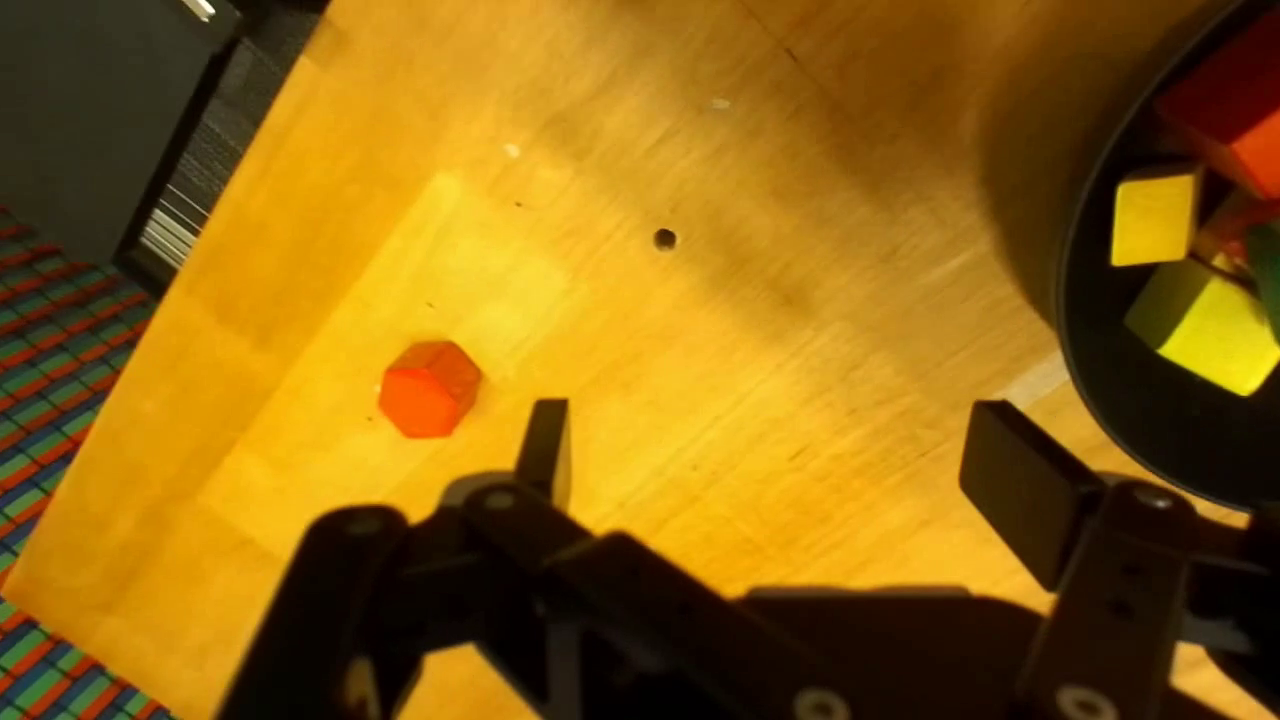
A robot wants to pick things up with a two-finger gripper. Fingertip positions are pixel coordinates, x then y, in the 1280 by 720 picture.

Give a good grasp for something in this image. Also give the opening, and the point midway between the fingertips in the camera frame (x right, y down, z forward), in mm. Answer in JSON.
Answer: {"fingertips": [[386, 333], [491, 422]], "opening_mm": 61, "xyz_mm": [-93, 7, 335]}

